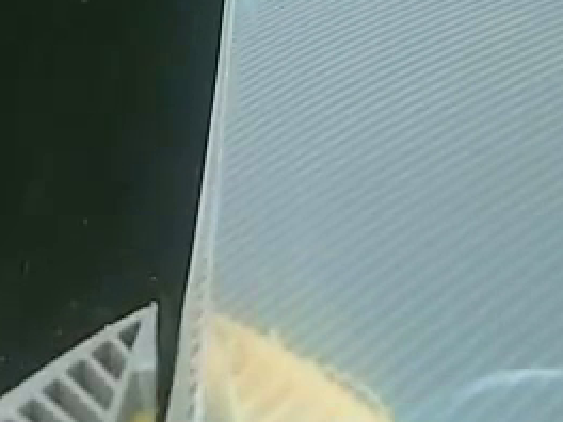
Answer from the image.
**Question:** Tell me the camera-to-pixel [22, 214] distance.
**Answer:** 25.6 centimetres

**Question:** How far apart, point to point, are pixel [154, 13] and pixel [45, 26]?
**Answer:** 2.9 centimetres

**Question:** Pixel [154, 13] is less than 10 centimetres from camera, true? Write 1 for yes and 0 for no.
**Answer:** 0

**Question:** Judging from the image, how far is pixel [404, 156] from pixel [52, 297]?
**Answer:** 10.1 centimetres

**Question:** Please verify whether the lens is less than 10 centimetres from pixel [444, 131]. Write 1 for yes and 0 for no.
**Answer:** 0

